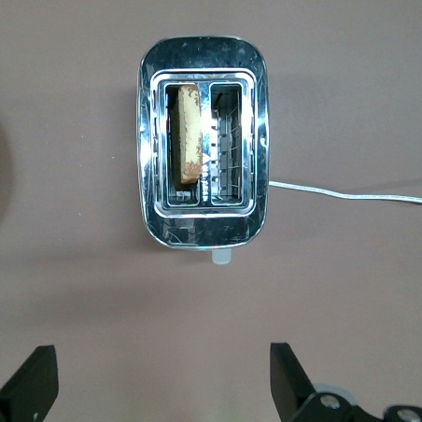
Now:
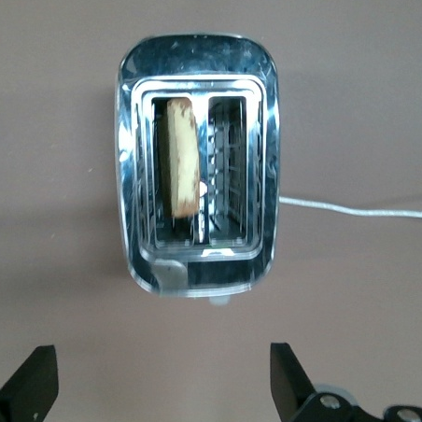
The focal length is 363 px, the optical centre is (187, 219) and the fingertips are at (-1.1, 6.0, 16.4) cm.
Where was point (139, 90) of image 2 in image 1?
[156, 79]
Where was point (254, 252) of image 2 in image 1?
[249, 211]
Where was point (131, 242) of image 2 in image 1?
[147, 201]
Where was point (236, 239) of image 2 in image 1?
[235, 203]
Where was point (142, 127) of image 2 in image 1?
[158, 110]
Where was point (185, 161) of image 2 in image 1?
[191, 131]
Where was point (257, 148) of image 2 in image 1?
[250, 127]
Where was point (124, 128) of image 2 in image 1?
[144, 109]
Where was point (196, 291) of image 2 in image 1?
[201, 246]
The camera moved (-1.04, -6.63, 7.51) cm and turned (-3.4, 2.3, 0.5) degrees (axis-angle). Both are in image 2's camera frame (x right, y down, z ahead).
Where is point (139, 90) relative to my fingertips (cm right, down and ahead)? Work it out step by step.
Same point in image 1: (156, 79)
Lens distortion: small
Corrected for the turn = (156, 79) rotated by (3.4, -2.3, -0.5) degrees = (139, 53)
Parallax in y = 53 - 90 = -37 px
Pixels from centre = 53 - 219 = -166 px
Depth = (focal length · move down - pixels from centre · move ahead) / parallax = (363 · (-6.63) - (-166) · 7.51) / (-37) = (-2406.69 - (-1246.66)) / (-37) = -1160.03 / (-37) = 31.4 cm
Right of the camera = (x - centre x) · depth / focal length = (139 - 187) · 31.4 / 363 = -4.2 cm
Down from the camera = (y - centre y) · depth / focal length = (90 - 219) · 31.4 / 363 = -11.2 cm
From the fingertips = (right, down, depth) - fingertips = (-4.2, -11.2, 31.4) - (-1.1, 6.0, 16.4) = (-3.1, -17.2, 15.0) cm
Would the fingertips close on that exact spot? no
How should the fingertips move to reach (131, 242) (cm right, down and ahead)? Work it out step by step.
Same point in image 1: (147, 201)
Lens distortion: small
Corrected for the turn = (147, 201) rotated by (3.4, -2.3, -0.5) degrees = (132, 180)
Parallax in y = 180 - 242 = -62 px
Pixels from centre = 180 - 219 = -39 px
Depth = (focal length · move down - pixels from centre · move ahead) / parallax = (363 · (-6.63) - (-39) · 7.51) / (-62) = (-2406.69 - (-292.89)) / (-62) = -2113.8 / (-62) = 34.1 cm
Right of the camera = (x - centre x) · depth / focal length = (131 - 187) · 34.1 / 363 = -5.3 cm
Down from the camera = (y - centre y) · depth / focal length = (242 - 219) · 34.1 / 363 = 2.2 cm
From the fingertips = (right, down, depth) - fingertips = (-5.3, 2.2, 34.1) - (-1.1, 6.0, 16.4) = (-4.2, -3.8, 17.7) cm
Would the fingertips close on that exact spot? no
